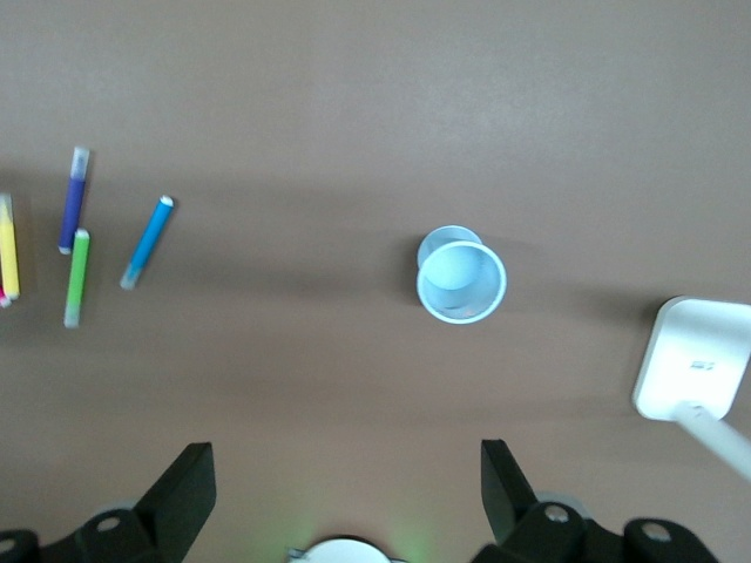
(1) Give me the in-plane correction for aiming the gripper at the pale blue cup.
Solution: right by 4.5 inches, up by 0.7 inches
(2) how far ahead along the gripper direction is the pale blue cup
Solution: ~15.6 inches
